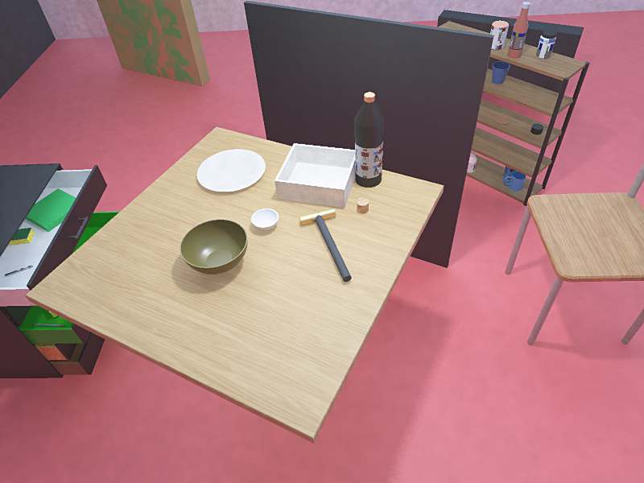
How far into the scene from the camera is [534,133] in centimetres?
238.5

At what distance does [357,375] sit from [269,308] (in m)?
0.82

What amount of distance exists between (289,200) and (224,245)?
271 mm

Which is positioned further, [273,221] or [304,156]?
[304,156]

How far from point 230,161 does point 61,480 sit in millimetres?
1297

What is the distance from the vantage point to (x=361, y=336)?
1194 millimetres

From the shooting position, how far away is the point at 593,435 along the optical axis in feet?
5.67

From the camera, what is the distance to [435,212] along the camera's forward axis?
6.902ft

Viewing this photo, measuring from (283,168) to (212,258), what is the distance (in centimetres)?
38.4

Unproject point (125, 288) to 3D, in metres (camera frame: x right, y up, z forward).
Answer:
(-0.551, -0.132, 1.347)

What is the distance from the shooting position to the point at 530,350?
197.8 centimetres

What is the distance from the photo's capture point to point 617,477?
162.9 cm

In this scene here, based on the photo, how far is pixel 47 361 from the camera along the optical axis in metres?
1.92

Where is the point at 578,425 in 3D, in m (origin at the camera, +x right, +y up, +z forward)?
(0.935, -0.671, 1.757)

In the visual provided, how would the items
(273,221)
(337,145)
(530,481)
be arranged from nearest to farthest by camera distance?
1. (273,221)
2. (530,481)
3. (337,145)

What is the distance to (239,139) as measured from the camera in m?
1.82

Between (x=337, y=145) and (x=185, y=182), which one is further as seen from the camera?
(x=337, y=145)

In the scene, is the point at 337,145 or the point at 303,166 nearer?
the point at 303,166

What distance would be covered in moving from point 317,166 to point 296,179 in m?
0.10

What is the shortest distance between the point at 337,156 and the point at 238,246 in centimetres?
48.2

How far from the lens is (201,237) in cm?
141.7

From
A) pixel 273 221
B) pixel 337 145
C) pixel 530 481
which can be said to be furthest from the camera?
pixel 337 145

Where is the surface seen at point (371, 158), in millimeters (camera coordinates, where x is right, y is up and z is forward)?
(155, 258, 1504)
